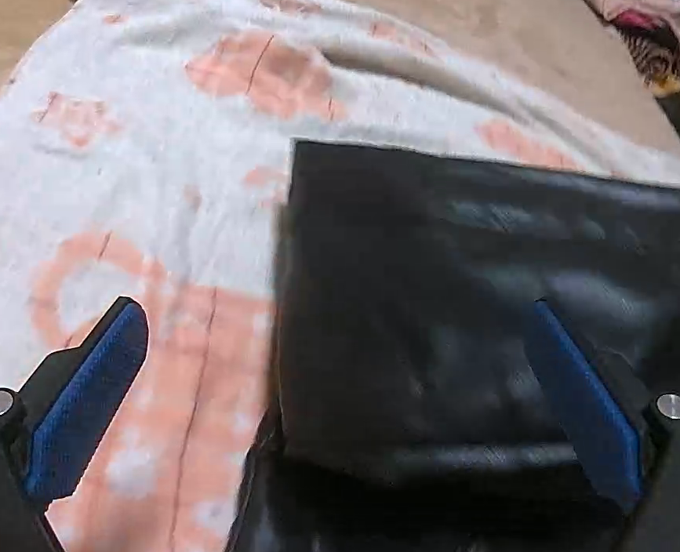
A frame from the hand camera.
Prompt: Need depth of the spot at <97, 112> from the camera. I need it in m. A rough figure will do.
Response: Depth: 0.29 metres.

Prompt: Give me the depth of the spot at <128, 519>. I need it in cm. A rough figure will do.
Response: Roughly 18 centimetres.

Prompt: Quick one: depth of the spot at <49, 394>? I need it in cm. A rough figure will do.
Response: Roughly 8 centimetres from the viewpoint.

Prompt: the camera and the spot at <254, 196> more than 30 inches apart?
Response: no

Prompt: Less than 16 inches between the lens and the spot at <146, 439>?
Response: yes

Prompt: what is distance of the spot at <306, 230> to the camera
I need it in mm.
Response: The depth is 252 millimetres.

